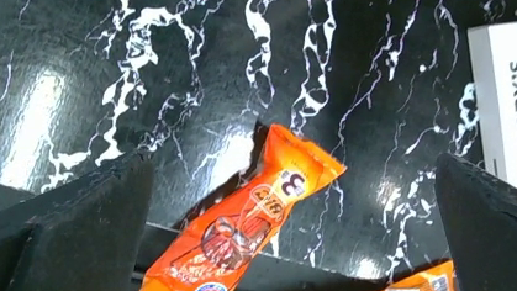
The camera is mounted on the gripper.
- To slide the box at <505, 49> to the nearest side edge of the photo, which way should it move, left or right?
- right
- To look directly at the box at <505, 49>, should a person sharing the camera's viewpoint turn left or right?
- right
